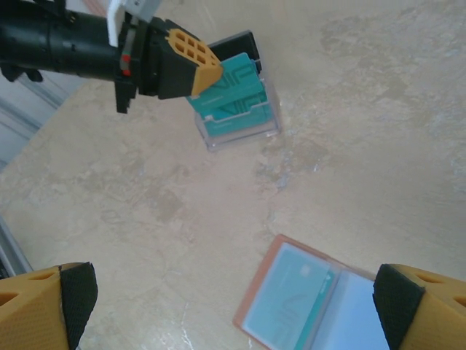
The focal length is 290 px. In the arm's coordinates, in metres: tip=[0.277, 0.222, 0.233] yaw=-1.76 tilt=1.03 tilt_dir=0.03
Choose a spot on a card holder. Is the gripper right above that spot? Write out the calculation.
Card holder: at (357, 310)
Spot straight below the gripper: (310, 318)
Gap right in the picture ≈ 0.042 m
Gap up in the picture ≈ 0.006 m
Picture right, in the arm's axes = (cos(yaw), sin(yaw)) = (cos(-1.76), sin(-1.76)) = (-0.188, -0.982)
Picture up, in the arm's axes = (-sin(yaw), cos(yaw)) = (0.982, -0.188)
Move = gap right × picture right + gap up × picture up = 0.042 × (-0.188, -0.982) + 0.006 × (0.982, -0.188) = (-0.002, -0.042) m
Target = tip + move = (0.277, 0.222) + (-0.002, -0.042) = (0.275, 0.180) m
Distance to move = √((-0.002)² + (-0.042)²) = 0.042 m
Lined up (within 0.02 m)? 0.042 ≥ 0.02, so no
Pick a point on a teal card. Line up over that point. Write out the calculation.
Teal card: at (291, 291)
Spot straight below the gripper: (310, 318)
Gap right in the picture ≈ -0.016 m
Gap up in the picture ≈ 0.024 m
Picture right, in the arm's axes = (cos(yaw), sin(yaw)) = (cos(-1.76), sin(-1.76)) = (-0.188, -0.982)
Picture up, in the arm's axes = (-sin(yaw), cos(yaw)) = (0.982, -0.188)
Move = gap right × picture right + gap up × picture up = -0.016 × (-0.188, -0.982) + 0.024 × (0.982, -0.188) = (0.027, 0.011) m
Target = tip + move = (0.277, 0.222) + (0.027, 0.011) = (0.304, 0.233) m
Distance to move = √(0.027² + 0.011²) = 0.029 m
Lined up to begin with (within 0.02 m)? 0.029 ≥ 0.02, so no
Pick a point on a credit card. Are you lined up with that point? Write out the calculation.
Credit card: at (229, 80)
Spot straight below the gripper: (310, 318)
Gap right in the picture ≈ -0.055 m
Gap up in the picture ≈ 0.254 m
Picture right, in the arm's axes = (cos(yaw), sin(yaw)) = (cos(-1.76), sin(-1.76)) = (-0.188, -0.982)
Picture up, in the arm's axes = (-sin(yaw), cos(yaw)) = (0.982, -0.188)
Move = gap right × picture right + gap up × picture up = -0.055 × (-0.188, -0.982) + 0.254 × (0.982, -0.188) = (0.260, 0.006) m
Target = tip + move = (0.277, 0.222) + (0.260, 0.006) = (0.537, 0.228) m
Distance to move = √(0.260² + 0.006²) = 0.260 m
Lined up (within 0.02 m)? 0.260 ≥ 0.02, so no
